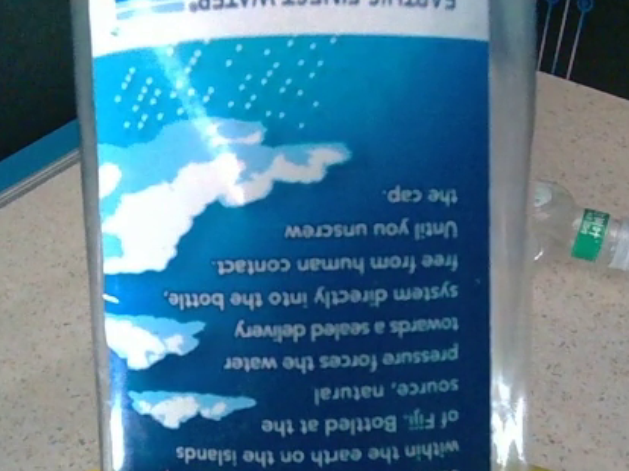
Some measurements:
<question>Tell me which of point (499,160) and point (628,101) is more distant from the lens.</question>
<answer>point (628,101)</answer>
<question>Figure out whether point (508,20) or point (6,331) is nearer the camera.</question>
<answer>point (508,20)</answer>
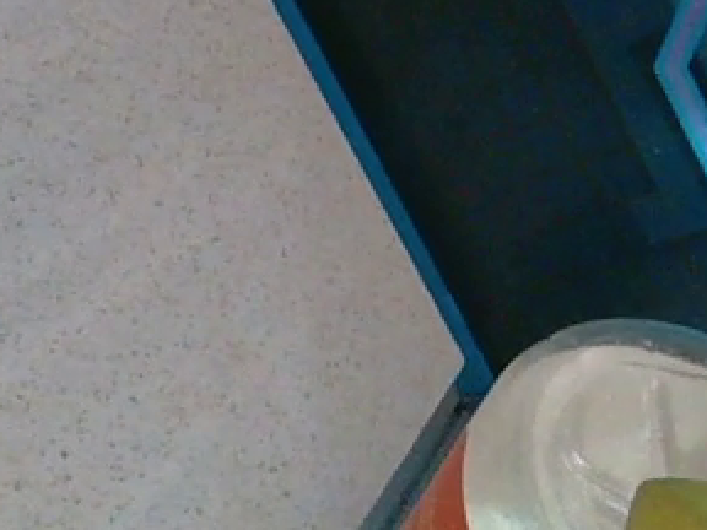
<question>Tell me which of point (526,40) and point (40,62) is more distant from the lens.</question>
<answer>point (526,40)</answer>
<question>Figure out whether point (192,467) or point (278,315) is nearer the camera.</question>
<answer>point (192,467)</answer>
